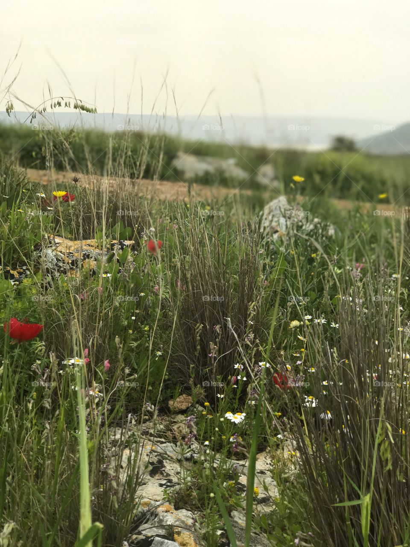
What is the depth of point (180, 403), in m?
2.641
